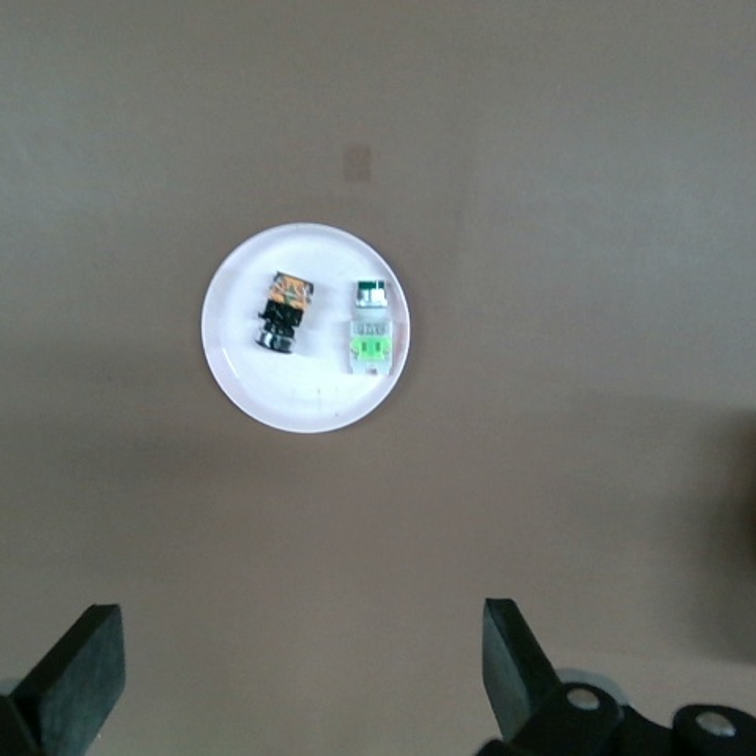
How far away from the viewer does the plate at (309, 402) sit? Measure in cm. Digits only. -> 56.7
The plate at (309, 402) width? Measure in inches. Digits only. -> 7.4
